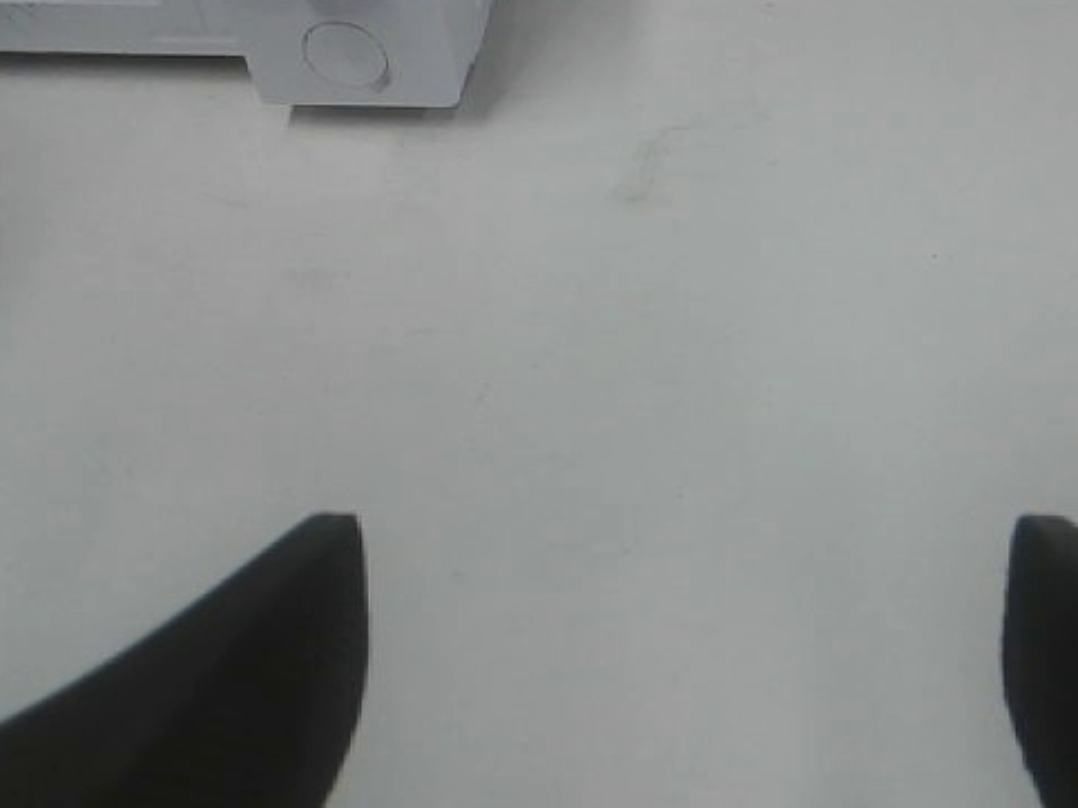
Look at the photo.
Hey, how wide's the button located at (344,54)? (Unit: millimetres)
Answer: about 36 mm
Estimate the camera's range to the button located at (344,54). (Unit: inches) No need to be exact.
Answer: about 19 in
